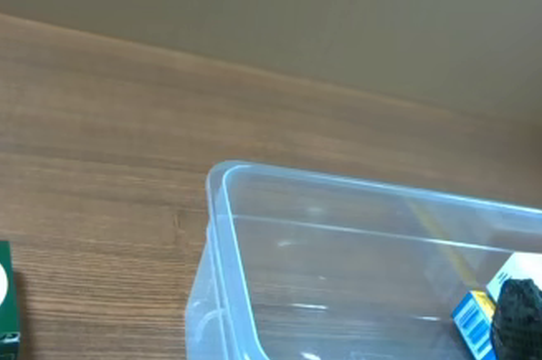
**Question:** how much do we shift the wrist sideways to center the fingers on the container at (x=346, y=258)
[mm] Just the number. Positive means right.
**Answer:** 66

**Question:** Depth reading at the container at (x=346, y=258) (mm)? Just the number.
**Answer:** 330

